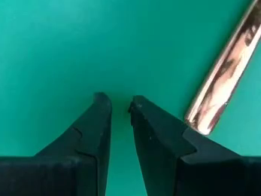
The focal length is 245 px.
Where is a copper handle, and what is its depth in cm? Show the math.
Position in the image: (239, 39)
Opposite edges: (237, 25), (260, 37)
Apparent size = sqrt((260 - 237)**2 + (37 - 25)**2) = 26 px
True size ~ 1.2 cm
Depth = focal length * true size / apparent size = 245 * 1.2 / 26 = 11.3 cm
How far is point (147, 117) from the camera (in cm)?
8.0
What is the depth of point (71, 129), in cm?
7.1
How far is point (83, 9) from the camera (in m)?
0.105
